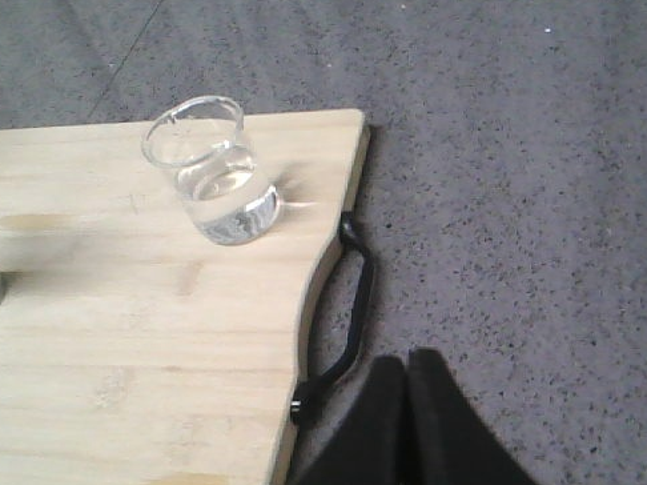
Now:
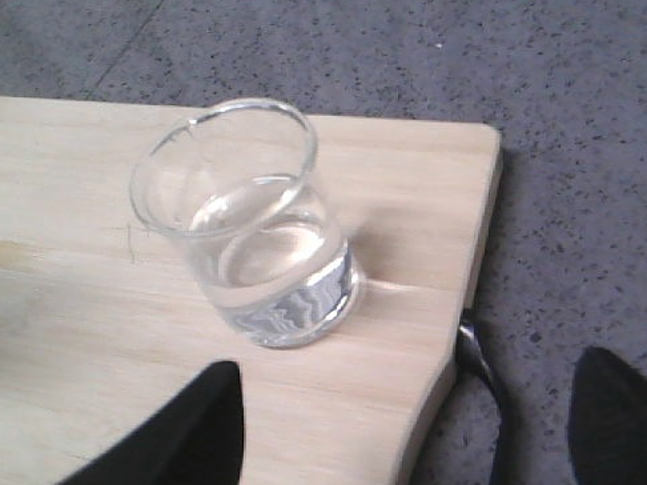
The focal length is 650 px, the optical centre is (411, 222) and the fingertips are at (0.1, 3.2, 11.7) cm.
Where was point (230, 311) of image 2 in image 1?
[205, 224]
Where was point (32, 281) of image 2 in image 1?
[71, 233]
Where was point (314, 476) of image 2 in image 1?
[259, 300]
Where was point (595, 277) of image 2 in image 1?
[424, 190]
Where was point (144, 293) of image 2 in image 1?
[148, 230]
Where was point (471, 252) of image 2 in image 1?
[347, 180]
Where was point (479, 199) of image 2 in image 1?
[351, 151]
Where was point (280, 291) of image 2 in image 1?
[233, 205]
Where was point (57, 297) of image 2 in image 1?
[90, 239]
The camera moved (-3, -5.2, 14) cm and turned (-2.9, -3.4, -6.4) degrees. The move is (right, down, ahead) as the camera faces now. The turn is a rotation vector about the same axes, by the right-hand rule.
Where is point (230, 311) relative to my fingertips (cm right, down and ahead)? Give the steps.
In image 1: (205, 224)
Lens distortion: small
Corrected for the turn = (205, 224) rotated by (2.9, 3.4, 6.4) degrees = (249, 171)
Disparity in y = 171 - 311 = -140 px
Pixels from centre = 171 - 222 = -51 px
Depth = (focal length * move down - pixels from centre * move ahead) / disparity = (650 * (-5.2) - (-51) * 14) / (-140) = (-3380 - (-714)) / (-140) = -2666 / (-140) = 19.0 cm
Right of the camera = (x - centre x) * depth / focal length = (230 - 411) * 19.0 / 650 = -5.3 cm
Down from the camera = (y - centre y) * depth / focal length = (311 - 222) * 19.0 / 650 = 2.6 cm
From the fingertips = (right, down, depth) - fingertips = (-5.3, 2.6, 19.0) - (0.1, 3.2, 11.7) = (-5.4, -0.6, 7.3) cm
Between the fingers? no
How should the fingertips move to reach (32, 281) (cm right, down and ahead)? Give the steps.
In image 1: (71, 233)
Lens distortion: small
Corrected for the turn = (71, 233) rotated by (2.9, 3.4, 6.4) degrees = (121, 165)
Disparity in y = 165 - 281 = -116 px
Pixels from centre = 165 - 222 = -57 px
Depth = (focal length * move down - pixels from centre * move ahead) / disparity = (650 * (-5.2) - (-57) * 14) / (-116) = (-3380 - (-798)) / (-116) = -2582 / (-116) = 22.3 cm
Right of the camera = (x - centre x) * depth / focal length = (32 - 411) * 22.3 / 650 = -13.0 cm
Down from the camera = (y - centre y) * depth / focal length = (281 - 222) * 22.3 / 650 = 2.0 cm
From the fingertips = (right, down, depth) - fingertips = (-13.0, 2.0, 22.3) - (0.1, 3.2, 11.7) = (-13.1, -1.2, 10.6) cm
Between the fingers? no
